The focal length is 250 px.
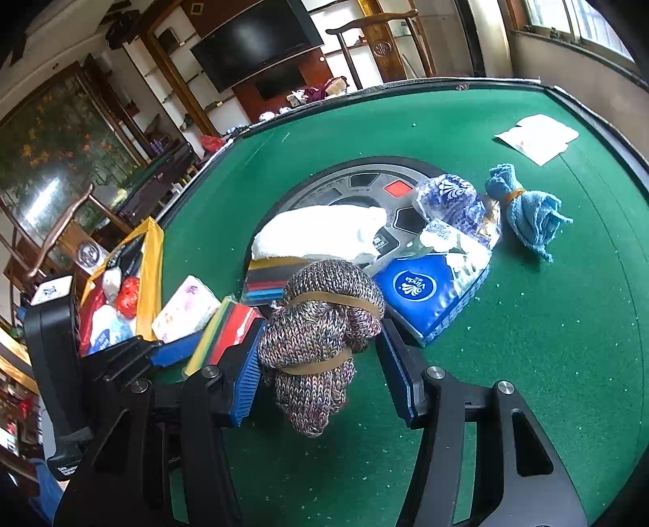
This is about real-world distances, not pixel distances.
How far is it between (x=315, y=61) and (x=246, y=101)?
0.877 meters

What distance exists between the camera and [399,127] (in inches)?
12.44

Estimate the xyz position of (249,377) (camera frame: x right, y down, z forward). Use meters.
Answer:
(-0.027, 0.042, 0.085)

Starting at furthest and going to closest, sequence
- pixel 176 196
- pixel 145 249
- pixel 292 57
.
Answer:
pixel 292 57, pixel 176 196, pixel 145 249

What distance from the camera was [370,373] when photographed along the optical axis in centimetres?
14.0

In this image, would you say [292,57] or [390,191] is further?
[292,57]

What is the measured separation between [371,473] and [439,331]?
9.1cm

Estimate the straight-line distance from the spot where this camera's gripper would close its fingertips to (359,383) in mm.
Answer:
43

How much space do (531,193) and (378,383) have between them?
6.70 inches

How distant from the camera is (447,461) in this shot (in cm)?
4.0

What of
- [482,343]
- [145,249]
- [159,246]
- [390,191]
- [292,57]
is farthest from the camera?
[292,57]

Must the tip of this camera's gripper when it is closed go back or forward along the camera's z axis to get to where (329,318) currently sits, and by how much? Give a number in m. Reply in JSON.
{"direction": "back", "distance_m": 0.029}

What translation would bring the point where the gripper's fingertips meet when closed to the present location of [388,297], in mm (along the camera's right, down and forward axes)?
(38, -18, 11)

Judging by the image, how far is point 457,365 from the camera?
0.396ft

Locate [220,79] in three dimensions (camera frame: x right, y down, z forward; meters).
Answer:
(-1.021, -1.879, 1.855)

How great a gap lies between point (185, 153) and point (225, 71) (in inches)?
40.89

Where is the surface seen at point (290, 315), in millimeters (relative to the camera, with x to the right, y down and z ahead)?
(-13, 21, 103)

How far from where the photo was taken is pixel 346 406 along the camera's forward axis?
13.2 cm

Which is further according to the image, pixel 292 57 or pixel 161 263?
pixel 292 57

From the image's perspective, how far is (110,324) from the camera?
255 millimetres

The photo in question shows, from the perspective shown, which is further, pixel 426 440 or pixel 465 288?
pixel 465 288

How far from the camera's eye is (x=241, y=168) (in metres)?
0.450

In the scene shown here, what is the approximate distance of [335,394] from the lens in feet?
0.314

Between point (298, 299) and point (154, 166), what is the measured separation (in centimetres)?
208.1

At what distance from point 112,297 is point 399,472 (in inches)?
15.27

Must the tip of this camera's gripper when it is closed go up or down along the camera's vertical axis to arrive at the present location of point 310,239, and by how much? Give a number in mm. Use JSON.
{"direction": "up", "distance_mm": 56}

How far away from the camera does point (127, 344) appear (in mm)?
160
